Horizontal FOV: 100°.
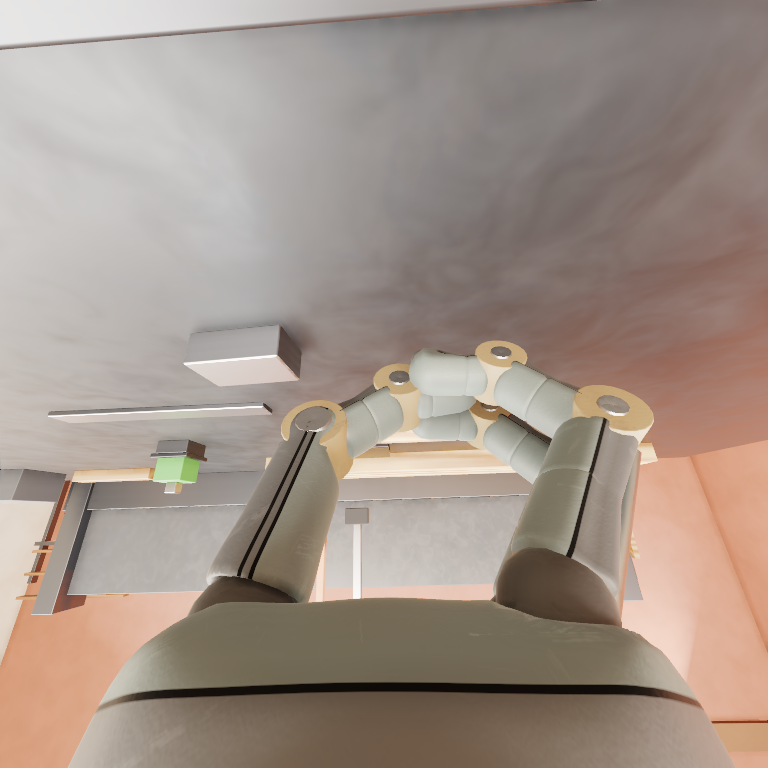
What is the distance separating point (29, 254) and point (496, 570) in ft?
3.504

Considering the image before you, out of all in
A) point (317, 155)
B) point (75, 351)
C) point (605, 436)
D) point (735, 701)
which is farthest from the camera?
point (735, 701)

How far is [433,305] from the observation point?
244mm

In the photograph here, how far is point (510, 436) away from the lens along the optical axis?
0.090 meters

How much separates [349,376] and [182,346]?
16.3 centimetres

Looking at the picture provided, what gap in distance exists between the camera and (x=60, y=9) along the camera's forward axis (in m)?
0.085

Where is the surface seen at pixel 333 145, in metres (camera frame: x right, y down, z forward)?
(-0.022, -0.103, 0.137)

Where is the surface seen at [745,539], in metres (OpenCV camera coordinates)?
(2.939, 1.264, 2.587)

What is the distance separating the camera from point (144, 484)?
39.97 inches

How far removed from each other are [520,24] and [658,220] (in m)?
0.134

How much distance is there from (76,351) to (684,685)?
41.1 cm

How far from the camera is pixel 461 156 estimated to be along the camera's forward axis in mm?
143

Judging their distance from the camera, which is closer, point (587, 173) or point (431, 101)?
point (431, 101)

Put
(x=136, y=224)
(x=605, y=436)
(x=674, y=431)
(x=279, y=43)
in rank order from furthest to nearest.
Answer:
(x=674, y=431) → (x=136, y=224) → (x=279, y=43) → (x=605, y=436)

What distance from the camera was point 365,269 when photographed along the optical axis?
206 mm

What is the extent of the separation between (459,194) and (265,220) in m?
0.102

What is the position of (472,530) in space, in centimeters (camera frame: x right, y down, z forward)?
(26.1, 43.2, 93.8)

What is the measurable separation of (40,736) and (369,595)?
2727 mm

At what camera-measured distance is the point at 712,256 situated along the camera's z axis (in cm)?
20.5

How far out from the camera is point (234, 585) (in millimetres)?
53

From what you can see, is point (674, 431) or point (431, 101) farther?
point (674, 431)

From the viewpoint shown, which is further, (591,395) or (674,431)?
(674,431)

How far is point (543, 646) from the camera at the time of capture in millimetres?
35
